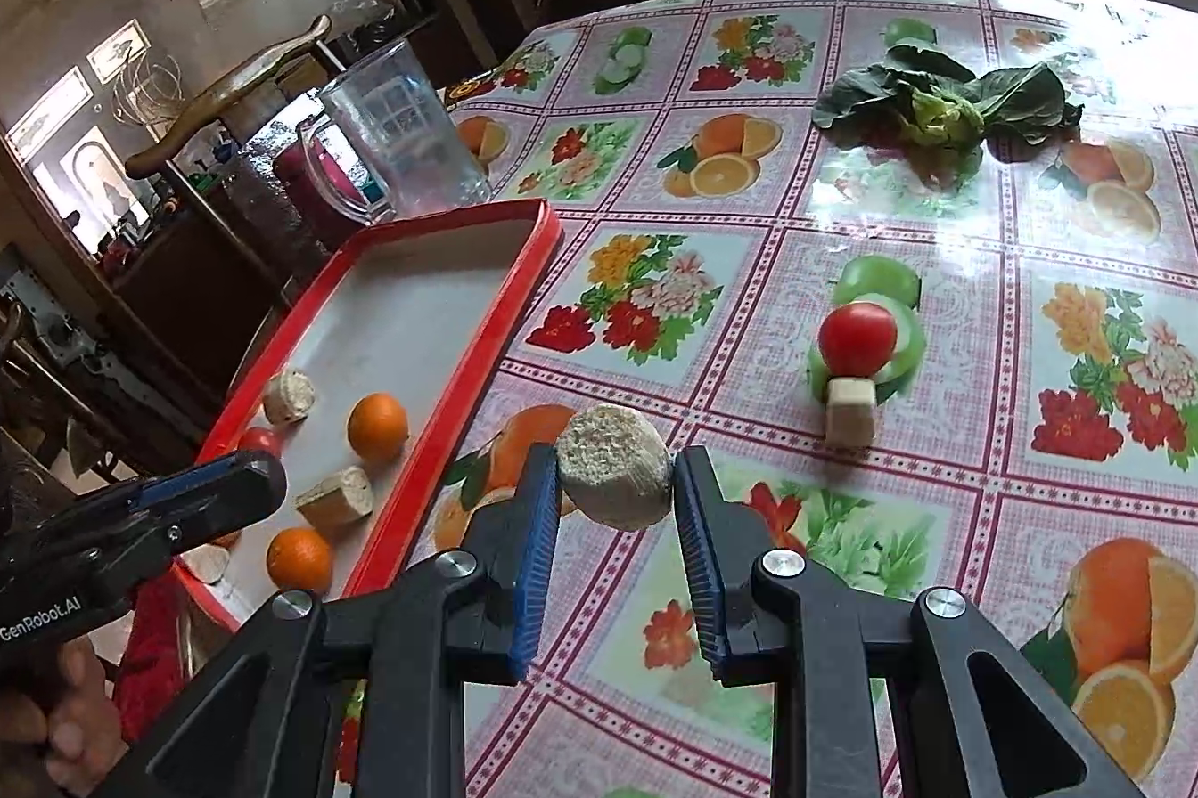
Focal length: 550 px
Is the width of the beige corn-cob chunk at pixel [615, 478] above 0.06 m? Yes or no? No
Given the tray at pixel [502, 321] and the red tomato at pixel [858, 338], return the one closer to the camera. red tomato
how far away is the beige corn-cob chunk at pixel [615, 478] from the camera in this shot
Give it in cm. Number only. 11
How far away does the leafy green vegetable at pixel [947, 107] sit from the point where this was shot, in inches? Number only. 10
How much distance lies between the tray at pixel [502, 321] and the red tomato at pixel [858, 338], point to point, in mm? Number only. 175
